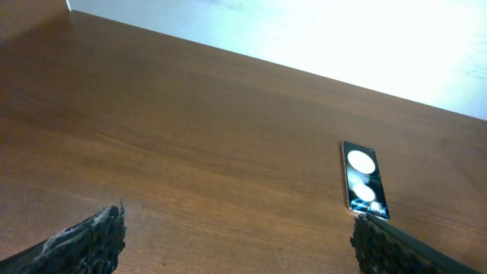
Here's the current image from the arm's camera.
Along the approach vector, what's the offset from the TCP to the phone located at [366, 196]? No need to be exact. 11 inches
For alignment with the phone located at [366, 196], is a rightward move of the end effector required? yes
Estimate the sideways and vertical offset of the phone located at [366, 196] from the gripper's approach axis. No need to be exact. 8 inches to the right and 8 inches down
